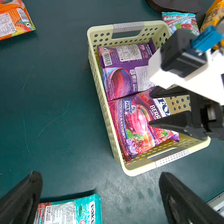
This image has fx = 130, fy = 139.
The camera is separated from the point at [77, 18] by 34.7cm.
The camera is separated from the teal packet at [69, 209] by 24.7cm.
The camera is separated from the point at [206, 93] by 13.4cm.
The camera is separated from the point at [216, 163] by 38.6cm.
The camera is separated from the point at [69, 42] by 32.8cm.
The camera is separated from the point at [173, 35] by 11.6cm.
The depth of the point at [27, 29] is 28.8cm.
